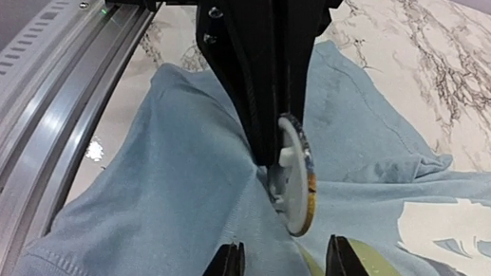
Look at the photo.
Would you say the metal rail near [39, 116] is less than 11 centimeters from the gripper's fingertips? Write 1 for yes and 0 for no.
0
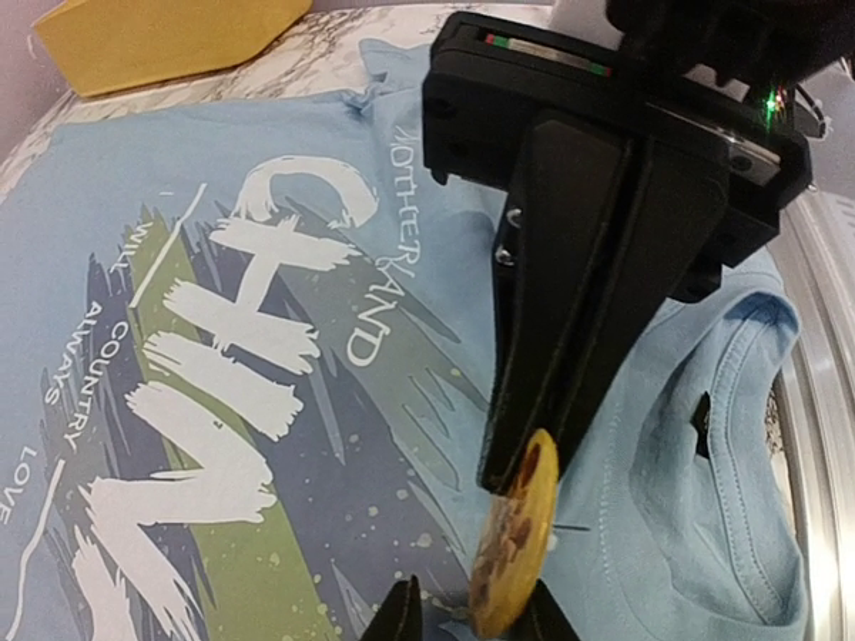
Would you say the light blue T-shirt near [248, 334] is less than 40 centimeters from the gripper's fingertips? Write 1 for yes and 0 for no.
1
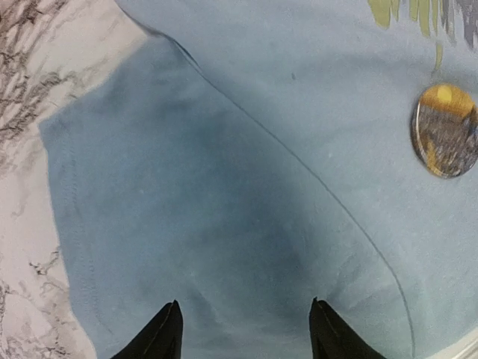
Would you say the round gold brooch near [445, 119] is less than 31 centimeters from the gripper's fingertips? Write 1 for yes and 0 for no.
1
